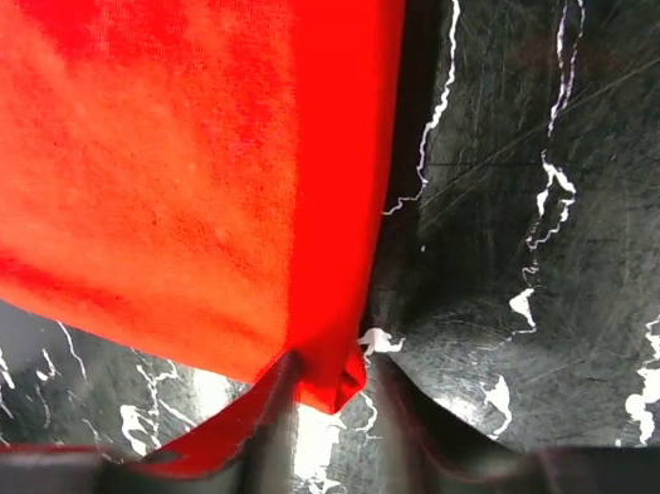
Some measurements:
**Should the jaws be shifted right to match up with the red cloth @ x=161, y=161?**
Nope.

**Along the gripper's forward direction, how far do the fingertips have left to the red cloth, in mm? A rough figure will do. Just the number.**
48

